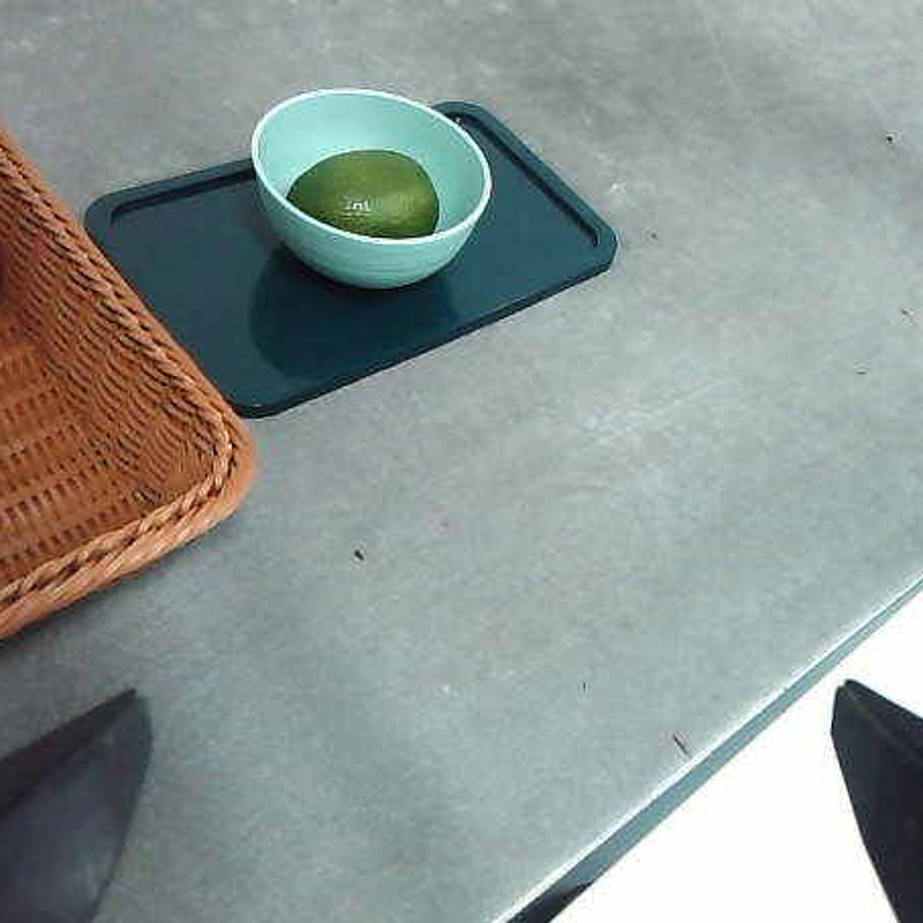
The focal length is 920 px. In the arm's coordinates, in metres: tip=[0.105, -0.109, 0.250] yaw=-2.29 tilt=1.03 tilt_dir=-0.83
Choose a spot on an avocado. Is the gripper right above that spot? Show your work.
Avocado: pixel (364, 194)
Going straight down, the gripper lands: below the picture
Offset right in the picture ≈ -0.038 m
Offset up in the picture ≈ 0.359 m
Picture right, in the arm's axes = (cos(yaw), sin(yaw)) = (cos(-2.29), sin(-2.29)) = (-0.659, -0.752)
Picture up, in the arm's axes = (-sin(yaw), cos(yaw)) = (0.752, -0.659)
Move = offset right × picture right + offset up × picture up = -0.038 × (-0.659, -0.752) + 0.359 × (0.752, -0.659) = (0.295, -0.208) m
New position = tip + move = (0.105, -0.109) + (0.295, -0.208) = (0.400, -0.317) m
Length of the move = √(0.295² + (-0.208)²) = 0.361 m
Lined up (within 0.02 m)? 0.361 ≥ 0.02, so no
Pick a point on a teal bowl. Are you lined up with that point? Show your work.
Teal bowl: pixel (440, 238)
Going straight down, the gripper lands: below the picture
Offset right in the picture ≈ 0.002 m
Offset up in the picture ≈ 0.327 m
Picture right, in the arm's axes = (cos(yaw), sin(yaw)) = (cos(-2.29), sin(-2.29)) = (-0.659, -0.752)
Picture up, in the arm's axes = (-sin(yaw), cos(yaw)) = (0.752, -0.659)
Move = offset right × picture right + offset up × picture up = 0.002 × (-0.659, -0.752) + 0.327 × (0.752, -0.659) = (0.245, -0.217) m
New position = tip + move = (0.105, -0.109) + (0.245, -0.217) = (0.350, -0.326) m
Length of the move = √(0.245² + (-0.217)²) = 0.327 m
Lined up (within 0.02 m)? 0.327 ≥ 0.02, so no
